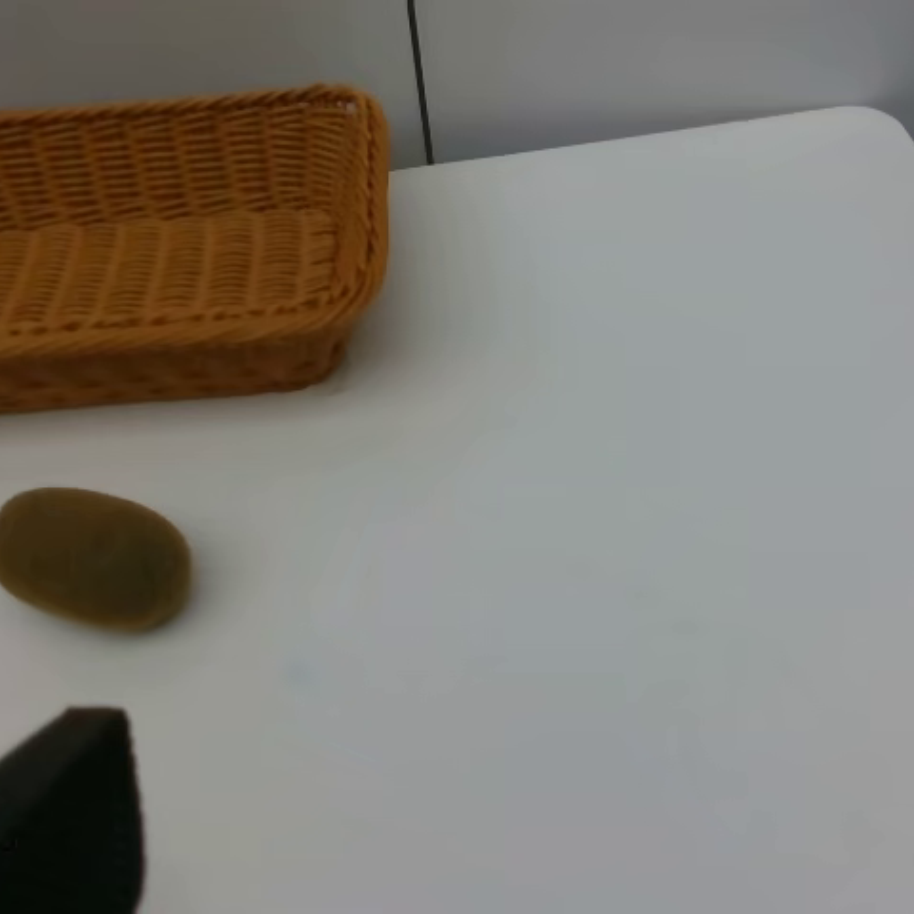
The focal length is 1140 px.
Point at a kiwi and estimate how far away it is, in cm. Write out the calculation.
Position in the image: (88, 556)
Opposite edges: (74, 619), (109, 495)
Apparent size = sqrt((109 - 74)^2 + (619 - 495)^2) = 129 px
Actual size ≈ 4.9 cm
Depth = focal length * actual size / apparent size = 1140 * 4.9 / 129 = 43.3 cm
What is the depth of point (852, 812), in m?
0.385
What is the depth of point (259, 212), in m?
0.646
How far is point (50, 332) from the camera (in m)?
0.489
